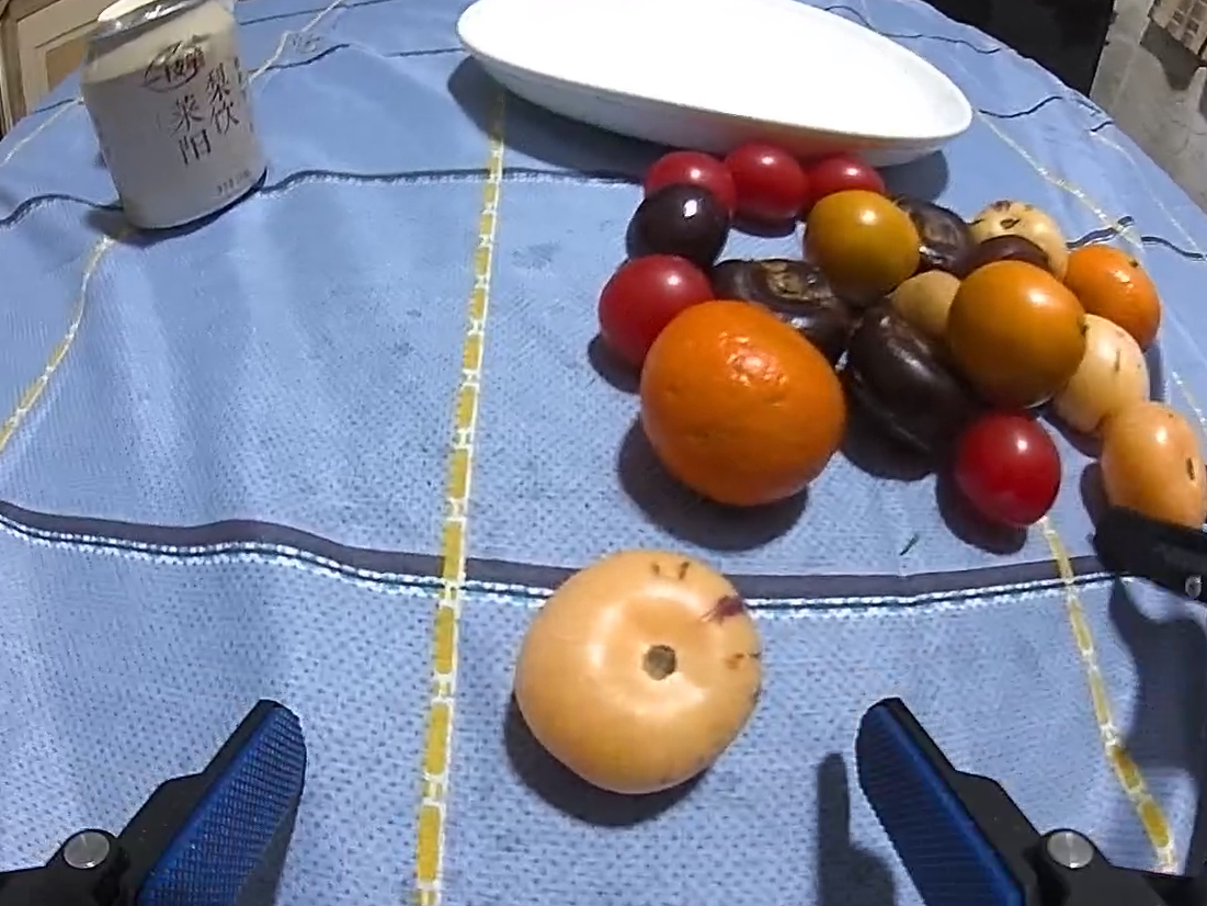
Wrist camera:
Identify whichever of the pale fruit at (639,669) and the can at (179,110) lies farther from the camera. The can
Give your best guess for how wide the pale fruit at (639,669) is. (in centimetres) ~3.7 centimetres
